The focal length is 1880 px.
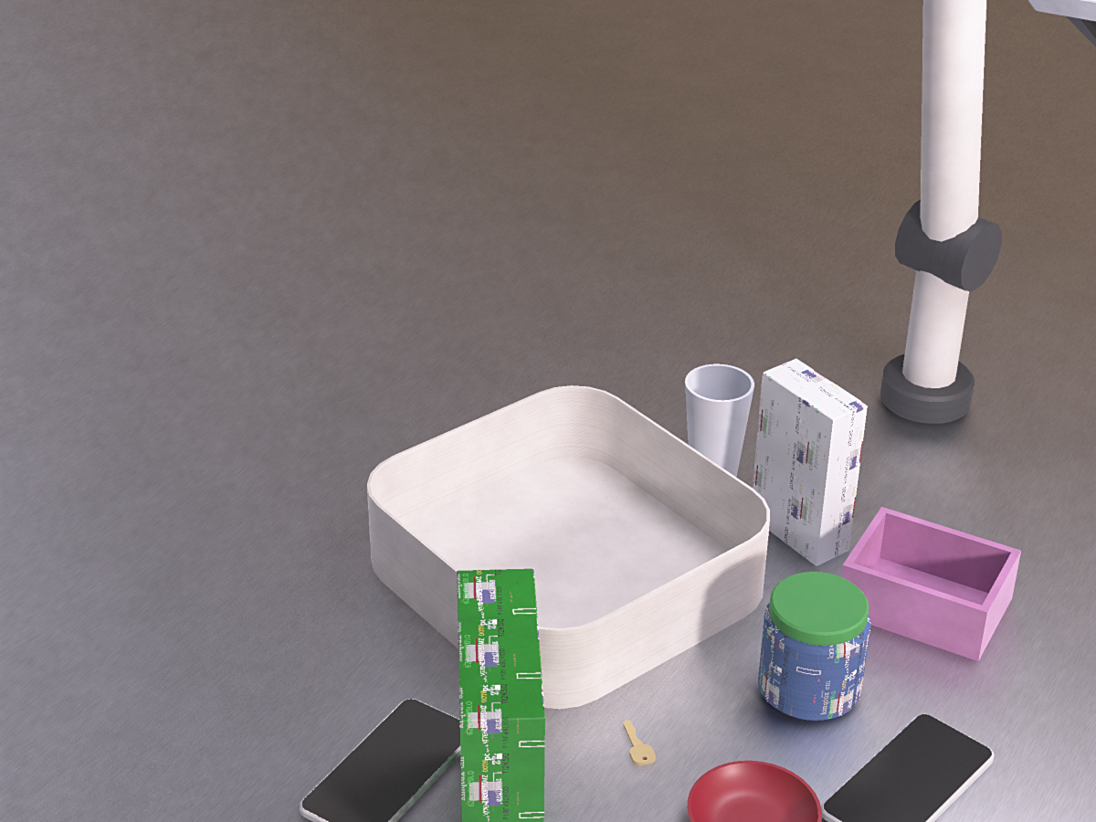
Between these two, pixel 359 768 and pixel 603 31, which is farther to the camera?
pixel 603 31

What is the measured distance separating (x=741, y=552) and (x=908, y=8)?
1.513m

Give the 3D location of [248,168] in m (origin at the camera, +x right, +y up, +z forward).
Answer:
(-0.390, 0.316, 2.443)

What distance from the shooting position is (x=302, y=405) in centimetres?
198.9

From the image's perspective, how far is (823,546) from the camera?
1.763 meters

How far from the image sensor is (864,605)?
5.156 feet

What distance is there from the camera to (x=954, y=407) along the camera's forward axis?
1.960m

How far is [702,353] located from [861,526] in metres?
0.338

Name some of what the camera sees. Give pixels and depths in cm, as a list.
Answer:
- phone [911, 775]: 153.6 cm
- bin [578, 531]: 181.0 cm

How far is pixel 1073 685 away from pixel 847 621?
237mm

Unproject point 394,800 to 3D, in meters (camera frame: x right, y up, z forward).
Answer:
(-0.124, -0.313, 1.508)

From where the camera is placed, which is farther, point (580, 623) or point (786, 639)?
point (580, 623)

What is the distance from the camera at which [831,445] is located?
1.694 m

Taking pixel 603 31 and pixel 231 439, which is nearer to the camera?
pixel 231 439

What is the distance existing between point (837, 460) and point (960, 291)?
0.973 ft

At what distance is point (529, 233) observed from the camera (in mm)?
2306

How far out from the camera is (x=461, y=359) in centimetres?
206.7

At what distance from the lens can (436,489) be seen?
1819 mm
